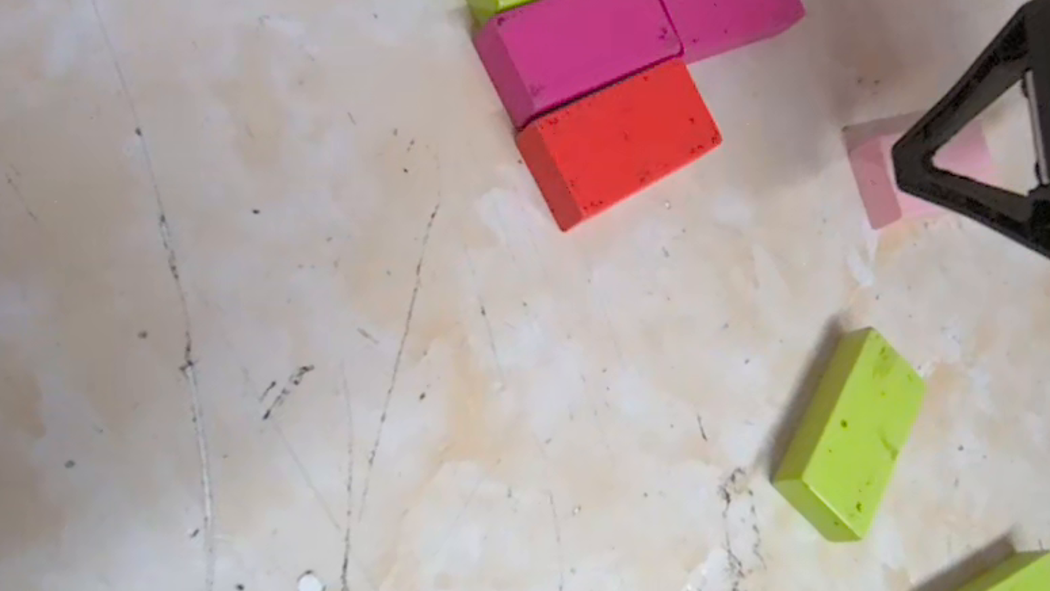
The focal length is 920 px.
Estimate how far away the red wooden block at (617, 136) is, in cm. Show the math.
True size ≈ 3.0 cm
Edges: (595, 94), (644, 188)
Size in pixels = √((644 − 595)² + (188 − 94)²) = 106 px
Distance from the camera = focal length × true size ÷ size in pixels = 920 × 3.0 ÷ 106 = 26.0 cm
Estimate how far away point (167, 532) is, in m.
0.202
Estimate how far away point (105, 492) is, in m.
0.199
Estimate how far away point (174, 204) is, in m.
0.219
